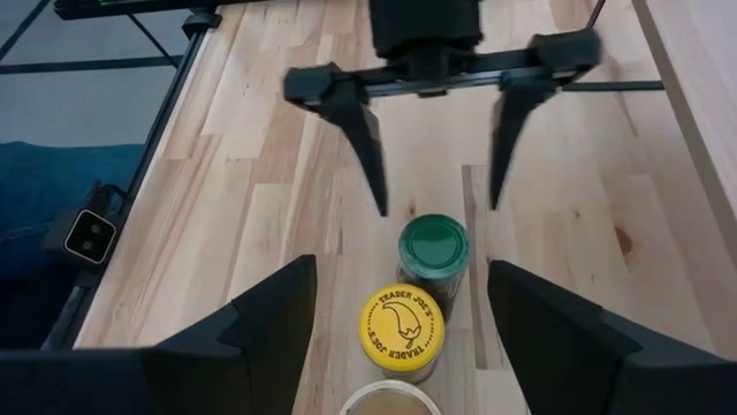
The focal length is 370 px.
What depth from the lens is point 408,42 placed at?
0.194 metres

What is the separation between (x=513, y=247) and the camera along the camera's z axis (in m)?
0.337

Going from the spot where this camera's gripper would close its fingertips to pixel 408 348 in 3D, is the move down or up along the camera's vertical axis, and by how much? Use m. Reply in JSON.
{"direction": "down", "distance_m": 0.057}

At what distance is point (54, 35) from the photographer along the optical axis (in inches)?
80.01

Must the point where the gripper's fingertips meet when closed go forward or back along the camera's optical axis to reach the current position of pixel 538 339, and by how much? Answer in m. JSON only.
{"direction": "back", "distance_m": 0.029}

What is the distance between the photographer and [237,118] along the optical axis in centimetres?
46.3

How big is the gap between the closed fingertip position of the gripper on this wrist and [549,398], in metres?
0.047

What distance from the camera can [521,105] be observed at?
0.688 feet

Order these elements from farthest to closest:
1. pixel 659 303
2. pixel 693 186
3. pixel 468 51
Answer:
pixel 693 186, pixel 659 303, pixel 468 51

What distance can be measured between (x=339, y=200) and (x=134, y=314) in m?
0.225

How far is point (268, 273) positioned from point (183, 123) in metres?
0.249

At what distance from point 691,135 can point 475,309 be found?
19.0 centimetres

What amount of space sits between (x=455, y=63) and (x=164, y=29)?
7.074ft

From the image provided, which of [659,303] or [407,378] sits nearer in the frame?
[407,378]

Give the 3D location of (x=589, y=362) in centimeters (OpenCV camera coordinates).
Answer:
(3.9, 2.7, 6.5)

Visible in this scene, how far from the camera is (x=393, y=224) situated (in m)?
0.364

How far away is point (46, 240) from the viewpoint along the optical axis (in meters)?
0.340

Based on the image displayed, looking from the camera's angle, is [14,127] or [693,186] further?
[14,127]

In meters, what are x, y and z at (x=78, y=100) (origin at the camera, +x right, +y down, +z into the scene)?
(-1.369, -0.515, 1.730)

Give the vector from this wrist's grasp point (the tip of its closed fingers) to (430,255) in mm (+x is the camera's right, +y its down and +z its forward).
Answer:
(26, 9, 121)

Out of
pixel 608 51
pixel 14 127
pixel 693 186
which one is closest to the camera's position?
pixel 693 186

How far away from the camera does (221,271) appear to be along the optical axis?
1.189 feet

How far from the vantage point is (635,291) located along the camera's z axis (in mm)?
306

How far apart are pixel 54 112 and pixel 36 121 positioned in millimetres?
86

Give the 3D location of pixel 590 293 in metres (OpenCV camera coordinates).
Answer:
(0.184, 0.069, 0.310)

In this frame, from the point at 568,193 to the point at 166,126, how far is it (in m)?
0.475

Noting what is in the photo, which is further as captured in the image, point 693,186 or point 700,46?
point 693,186
